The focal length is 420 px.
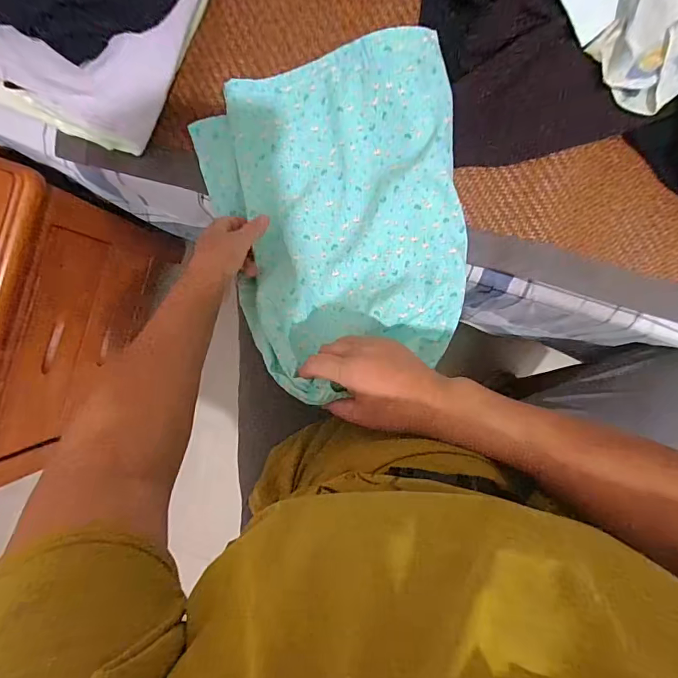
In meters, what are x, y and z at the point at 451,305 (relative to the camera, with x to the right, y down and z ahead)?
(0.132, -0.039, 0.499)

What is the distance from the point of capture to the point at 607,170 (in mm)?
497

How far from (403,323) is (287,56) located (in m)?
0.354

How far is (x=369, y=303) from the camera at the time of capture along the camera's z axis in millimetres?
474

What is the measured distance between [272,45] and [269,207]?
0.200 metres

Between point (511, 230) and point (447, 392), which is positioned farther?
point (511, 230)

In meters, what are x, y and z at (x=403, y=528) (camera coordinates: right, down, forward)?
(0.032, 0.095, 0.211)

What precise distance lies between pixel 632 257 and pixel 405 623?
51.3cm

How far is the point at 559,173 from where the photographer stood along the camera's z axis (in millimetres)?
496

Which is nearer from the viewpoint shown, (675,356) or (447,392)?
(447,392)

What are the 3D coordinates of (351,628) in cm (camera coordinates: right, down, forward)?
(0.5, 11.1, 16.3)

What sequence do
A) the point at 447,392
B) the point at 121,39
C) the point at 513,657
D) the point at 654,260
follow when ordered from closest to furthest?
the point at 513,657, the point at 447,392, the point at 121,39, the point at 654,260

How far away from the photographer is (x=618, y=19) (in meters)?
0.423

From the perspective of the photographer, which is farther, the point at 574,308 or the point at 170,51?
the point at 574,308

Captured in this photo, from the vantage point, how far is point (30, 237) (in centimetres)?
57.2

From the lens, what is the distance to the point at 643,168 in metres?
0.497

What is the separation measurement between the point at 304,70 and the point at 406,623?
21.33 inches

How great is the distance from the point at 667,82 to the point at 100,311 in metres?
0.890

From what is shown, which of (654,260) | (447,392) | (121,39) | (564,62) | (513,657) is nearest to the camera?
(513,657)

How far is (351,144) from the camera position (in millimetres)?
495

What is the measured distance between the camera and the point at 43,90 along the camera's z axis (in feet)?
1.457

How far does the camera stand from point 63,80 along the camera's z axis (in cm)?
42.8

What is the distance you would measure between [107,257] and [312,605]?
0.778m
